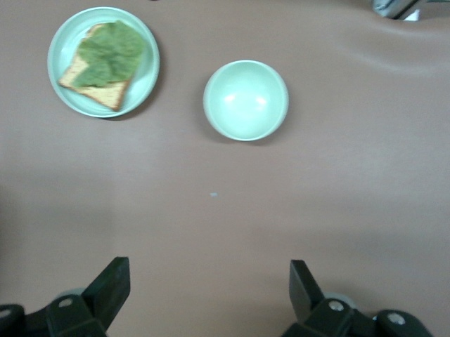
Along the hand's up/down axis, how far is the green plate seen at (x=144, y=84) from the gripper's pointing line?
up 19.2 cm
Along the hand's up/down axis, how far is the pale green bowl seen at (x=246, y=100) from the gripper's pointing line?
up 16.1 cm
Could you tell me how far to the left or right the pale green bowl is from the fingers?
right 4.5 cm
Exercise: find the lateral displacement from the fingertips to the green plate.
left 14.3 cm
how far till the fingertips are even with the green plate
35.4 cm
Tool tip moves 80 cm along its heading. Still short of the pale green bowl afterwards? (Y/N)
N
